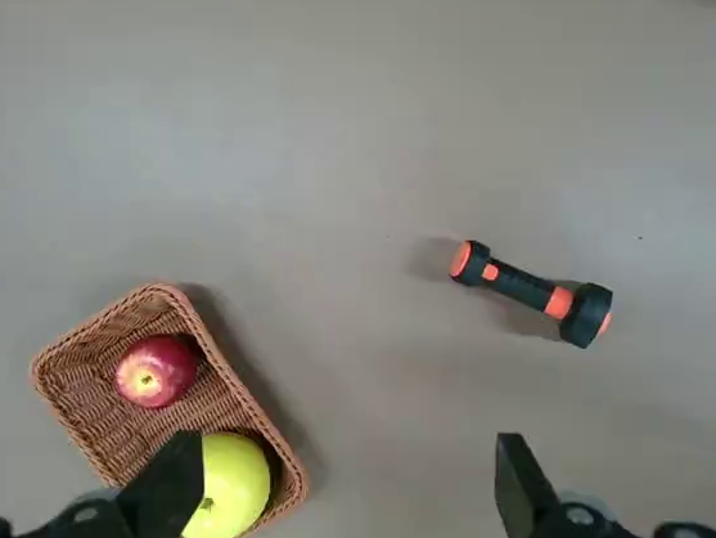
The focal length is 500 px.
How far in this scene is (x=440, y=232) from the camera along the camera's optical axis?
1.900 ft

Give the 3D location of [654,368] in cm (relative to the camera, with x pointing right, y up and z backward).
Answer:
(36.0, -12.1, -58.4)

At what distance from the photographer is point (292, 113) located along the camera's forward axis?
57.3 cm

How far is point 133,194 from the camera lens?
58.6 centimetres

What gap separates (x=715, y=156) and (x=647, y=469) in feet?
1.264

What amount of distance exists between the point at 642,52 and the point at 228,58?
470 millimetres

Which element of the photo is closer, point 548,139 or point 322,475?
point 548,139

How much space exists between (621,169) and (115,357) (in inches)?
24.94

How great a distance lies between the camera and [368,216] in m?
0.581

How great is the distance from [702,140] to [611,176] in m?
0.113

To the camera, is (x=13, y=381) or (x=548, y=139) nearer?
(x=548, y=139)

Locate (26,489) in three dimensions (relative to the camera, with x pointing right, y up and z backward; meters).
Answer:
(-0.408, -0.272, -0.621)

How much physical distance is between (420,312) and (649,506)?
0.382 m

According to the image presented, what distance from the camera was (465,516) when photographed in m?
0.608

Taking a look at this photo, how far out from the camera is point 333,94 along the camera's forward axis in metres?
0.570

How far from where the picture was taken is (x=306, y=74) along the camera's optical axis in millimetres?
569

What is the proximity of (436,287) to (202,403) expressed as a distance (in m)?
0.310

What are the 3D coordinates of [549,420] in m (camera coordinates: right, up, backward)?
(0.234, -0.185, -0.594)

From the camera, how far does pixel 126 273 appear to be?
0.594 metres

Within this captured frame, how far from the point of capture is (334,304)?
591 mm

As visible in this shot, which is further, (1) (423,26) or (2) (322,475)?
(2) (322,475)
